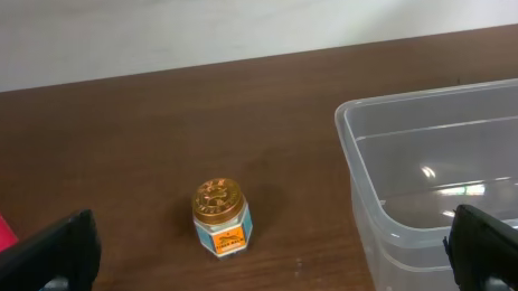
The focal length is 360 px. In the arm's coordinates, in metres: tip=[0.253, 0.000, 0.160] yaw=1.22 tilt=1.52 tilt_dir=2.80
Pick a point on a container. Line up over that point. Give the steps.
Container: at (514, 147)
Going straight down, the gripper lands: below the image
Gap right in the image ≈ 0.204 m
Gap up in the image ≈ 0.200 m
Image right, in the arm's axes = (cos(yaw), sin(yaw)) = (cos(1.22), sin(1.22)) = (0.344, 0.939)
Image up, in the arm's axes = (-sin(yaw), cos(yaw)) = (-0.939, 0.344)
Move = gap right * image right + gap up * image up = 0.204 * (0.344, 0.939) + 0.200 * (-0.939, 0.344) = (-0.118, 0.260) m
Goal = tip + move = (0.253, 0.000) + (-0.118, 0.260) = (0.135, 0.260) m
Distance to move = sqrt((-0.118)^2 + 0.260^2) = 0.286 m
Already lined up (within 0.02 m)? 0.286 >= 0.02, so no
